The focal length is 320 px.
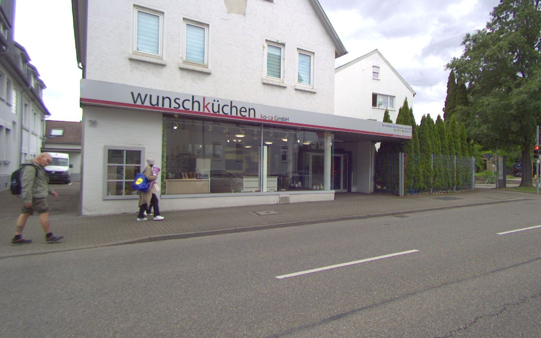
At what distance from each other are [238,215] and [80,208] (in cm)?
433

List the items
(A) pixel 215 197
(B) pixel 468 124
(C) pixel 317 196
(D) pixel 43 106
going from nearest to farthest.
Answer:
(A) pixel 215 197
(C) pixel 317 196
(B) pixel 468 124
(D) pixel 43 106

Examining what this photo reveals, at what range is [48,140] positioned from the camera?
31891 mm

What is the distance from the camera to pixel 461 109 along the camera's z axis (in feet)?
77.3

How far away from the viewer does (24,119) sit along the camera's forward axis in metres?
23.8

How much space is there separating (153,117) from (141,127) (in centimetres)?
47

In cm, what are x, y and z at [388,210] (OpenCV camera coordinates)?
(413, 139, 1085)

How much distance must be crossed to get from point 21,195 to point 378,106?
3094 centimetres

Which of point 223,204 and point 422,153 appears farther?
point 422,153

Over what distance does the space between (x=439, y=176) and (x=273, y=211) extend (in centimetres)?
1210

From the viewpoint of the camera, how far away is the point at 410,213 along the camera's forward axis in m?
10.6

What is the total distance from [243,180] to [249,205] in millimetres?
2371

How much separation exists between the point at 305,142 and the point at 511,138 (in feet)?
50.3

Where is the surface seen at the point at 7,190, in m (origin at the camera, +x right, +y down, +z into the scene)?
(-4.98, 0.39, 6.21)

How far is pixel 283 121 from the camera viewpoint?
11630mm

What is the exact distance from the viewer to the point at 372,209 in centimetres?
1086

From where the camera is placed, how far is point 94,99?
8.61 meters

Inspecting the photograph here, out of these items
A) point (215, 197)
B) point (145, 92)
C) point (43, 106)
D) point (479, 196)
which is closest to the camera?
point (145, 92)

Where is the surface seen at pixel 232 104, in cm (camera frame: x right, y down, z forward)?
(-128, -207, 1060)

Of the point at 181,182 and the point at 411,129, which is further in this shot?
the point at 411,129

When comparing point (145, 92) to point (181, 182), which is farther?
point (181, 182)

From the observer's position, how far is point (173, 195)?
10181 millimetres

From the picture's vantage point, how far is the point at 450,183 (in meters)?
18.2
